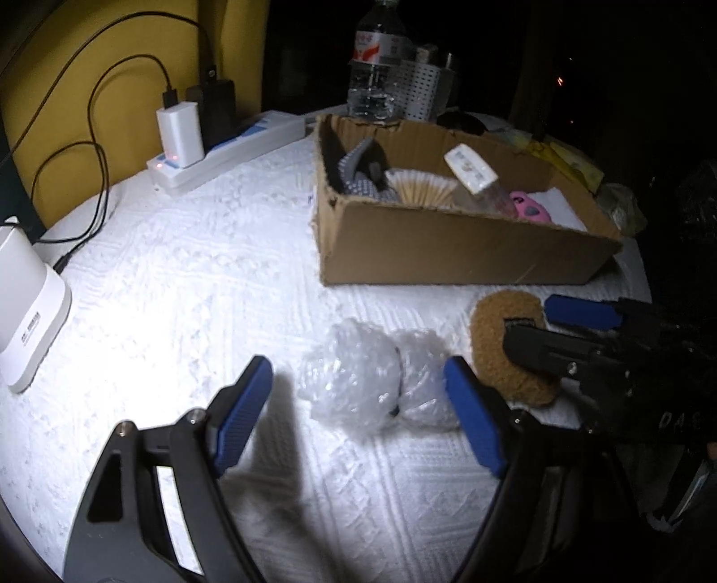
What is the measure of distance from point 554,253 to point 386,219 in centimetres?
12.8

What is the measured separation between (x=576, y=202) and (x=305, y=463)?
1.065ft

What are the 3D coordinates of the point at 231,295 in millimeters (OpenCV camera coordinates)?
(-75, 4, 152)

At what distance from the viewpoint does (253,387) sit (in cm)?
9.5

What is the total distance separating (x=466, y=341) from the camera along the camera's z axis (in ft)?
0.510

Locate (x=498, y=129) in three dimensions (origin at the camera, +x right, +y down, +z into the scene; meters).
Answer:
(0.258, -0.290, 0.392)

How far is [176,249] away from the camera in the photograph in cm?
16.7

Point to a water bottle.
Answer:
(377, 67)

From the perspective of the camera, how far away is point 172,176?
0.631 ft

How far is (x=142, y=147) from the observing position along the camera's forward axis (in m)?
0.198

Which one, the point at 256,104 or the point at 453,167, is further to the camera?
the point at 256,104

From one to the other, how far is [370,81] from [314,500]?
0.430 metres

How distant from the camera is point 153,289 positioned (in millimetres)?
144

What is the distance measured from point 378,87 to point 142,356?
398 mm

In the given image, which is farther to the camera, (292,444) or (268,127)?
(268,127)

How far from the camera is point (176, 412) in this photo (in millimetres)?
104

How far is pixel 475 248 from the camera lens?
14.4 centimetres

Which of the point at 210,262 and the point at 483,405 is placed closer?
the point at 483,405
